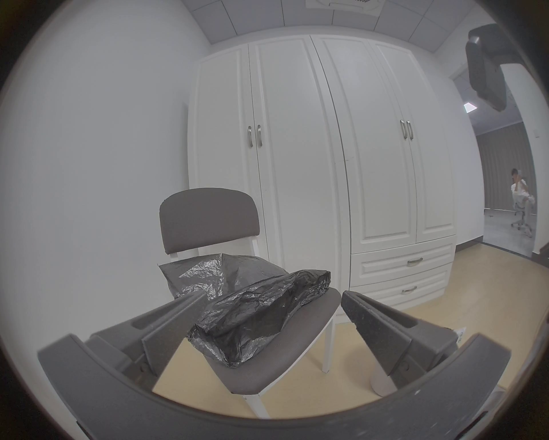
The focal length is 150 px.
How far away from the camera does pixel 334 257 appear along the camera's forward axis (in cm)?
67.0

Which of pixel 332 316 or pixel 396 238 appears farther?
pixel 396 238

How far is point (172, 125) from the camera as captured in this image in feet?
2.008

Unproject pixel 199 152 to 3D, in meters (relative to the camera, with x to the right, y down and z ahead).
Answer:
(-0.395, -0.363, 0.696)

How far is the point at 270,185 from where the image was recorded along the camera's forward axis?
67.0cm

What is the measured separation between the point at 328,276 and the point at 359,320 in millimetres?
372

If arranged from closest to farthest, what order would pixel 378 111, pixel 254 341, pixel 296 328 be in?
pixel 254 341 → pixel 296 328 → pixel 378 111

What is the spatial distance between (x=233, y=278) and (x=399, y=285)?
2.914 feet

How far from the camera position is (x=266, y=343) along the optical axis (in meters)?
0.227

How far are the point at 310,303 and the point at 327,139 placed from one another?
0.662 metres

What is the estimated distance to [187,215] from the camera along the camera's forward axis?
1.447ft

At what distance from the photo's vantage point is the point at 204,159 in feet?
2.284

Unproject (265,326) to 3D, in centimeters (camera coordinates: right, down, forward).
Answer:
(-1.6, 21.4, 26.0)

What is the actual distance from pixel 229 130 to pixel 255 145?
0.562 feet

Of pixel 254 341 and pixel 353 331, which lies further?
pixel 353 331

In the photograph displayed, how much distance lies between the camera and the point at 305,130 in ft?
2.014

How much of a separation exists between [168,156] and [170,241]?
519mm

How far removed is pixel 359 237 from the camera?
643 millimetres

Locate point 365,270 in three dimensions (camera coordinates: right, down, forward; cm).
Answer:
(46.4, 25.3, 65.6)

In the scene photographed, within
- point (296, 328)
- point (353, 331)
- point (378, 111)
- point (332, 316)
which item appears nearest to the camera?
point (296, 328)

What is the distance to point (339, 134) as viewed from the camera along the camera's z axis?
0.594m

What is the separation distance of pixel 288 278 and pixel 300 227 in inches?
15.22
